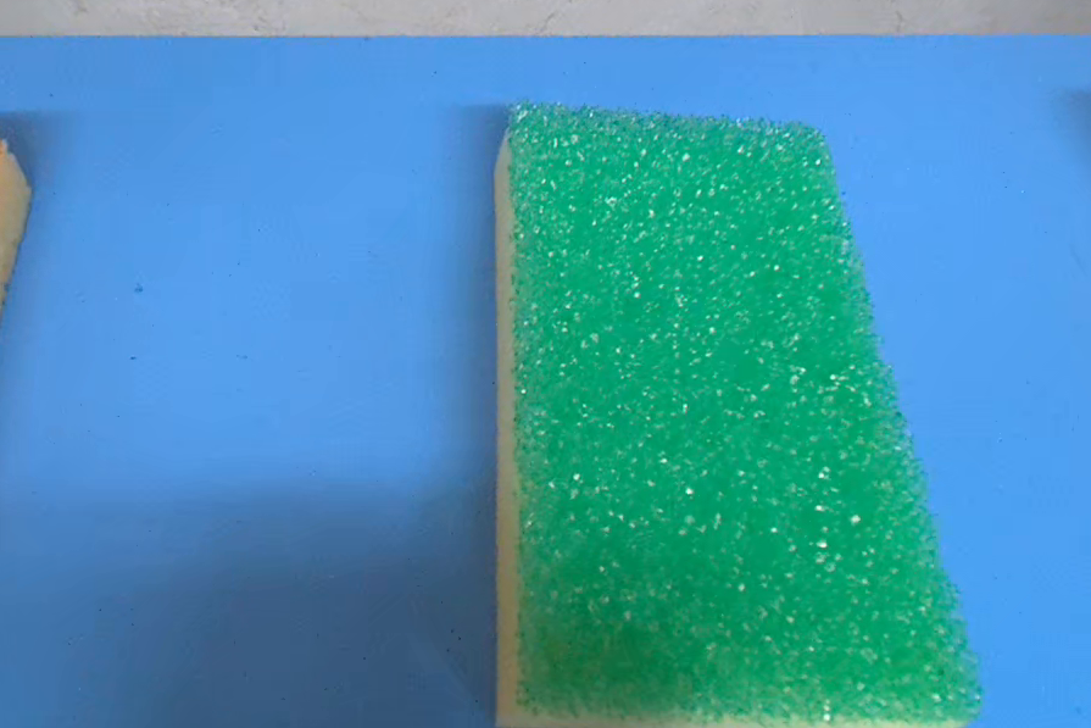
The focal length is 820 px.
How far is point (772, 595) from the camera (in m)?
0.123
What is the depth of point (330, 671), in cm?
13.3
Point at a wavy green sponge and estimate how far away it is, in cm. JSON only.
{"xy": [727, 593], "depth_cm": 12.3}
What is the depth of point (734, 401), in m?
0.139
